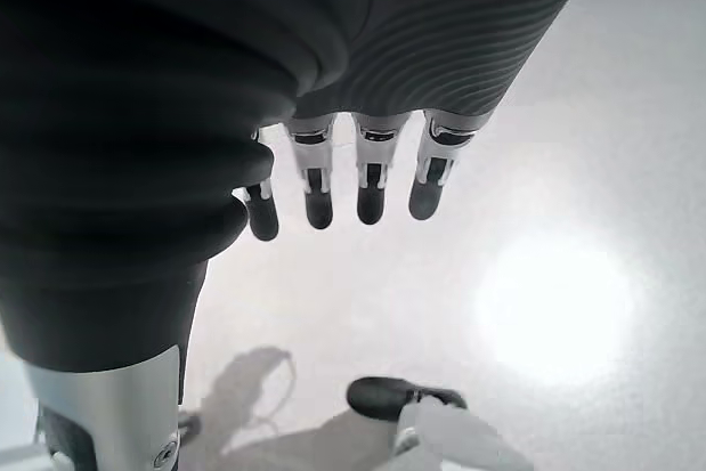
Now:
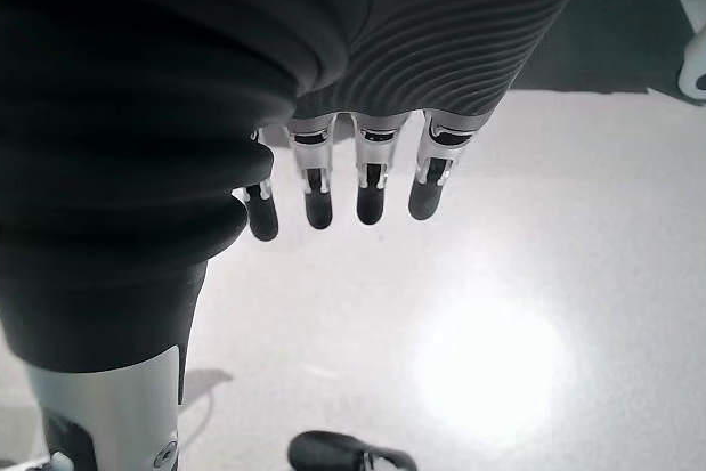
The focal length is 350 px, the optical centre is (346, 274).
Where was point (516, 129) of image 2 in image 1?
[556, 48]
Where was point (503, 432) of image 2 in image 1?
[550, 370]
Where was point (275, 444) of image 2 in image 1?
[334, 389]
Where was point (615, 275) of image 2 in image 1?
[675, 200]
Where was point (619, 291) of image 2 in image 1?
[681, 217]
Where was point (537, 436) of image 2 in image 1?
[586, 372]
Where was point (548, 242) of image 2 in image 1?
[596, 172]
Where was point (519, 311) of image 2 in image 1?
[565, 250]
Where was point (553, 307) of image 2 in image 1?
[603, 242]
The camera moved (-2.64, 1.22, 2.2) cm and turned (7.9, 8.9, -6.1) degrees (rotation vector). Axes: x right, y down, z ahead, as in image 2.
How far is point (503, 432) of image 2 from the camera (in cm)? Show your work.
Same point in image 1: (550, 370)
Lens distortion: small
Without the rotation = (550, 370) rotated by (-7.9, -8.9, 6.1) degrees = (478, 433)
Disparity in x = 478 - 503 = -25 px
Pixels from centre = 478 - 346 = 132 px
Depth = (focal length * move right - pixels from centre * move ahead) / disparity = (350 * (-2.64) - 132 * 2.2) / (-25) = (-924 - 290.4) / (-25) = -1214.4 / (-25) = 48.6 cm
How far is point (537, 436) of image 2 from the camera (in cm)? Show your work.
Same point in image 1: (586, 372)
Lens distortion: small
Without the rotation = (586, 372) rotated by (-7.9, -8.9, 6.1) degrees = (510, 437)
Disparity in x = 510 - 537 = -27 px
Pixels from centre = 510 - 346 = 164 px
Depth = (focal length * move right - pixels from centre * move ahead) / disparity = (350 * (-2.64) - 164 * 2.2) / (-27) = (-924 - 360.8) / (-27) = -1284.8 / (-27) = 47.6 cm
